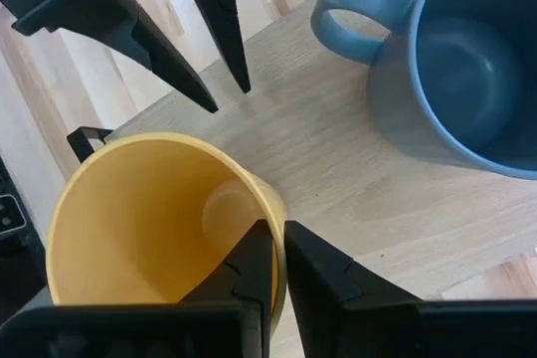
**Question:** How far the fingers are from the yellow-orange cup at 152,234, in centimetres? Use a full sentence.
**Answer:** Measured from the fingertips, the yellow-orange cup at 152,234 is 7.2 centimeters away.

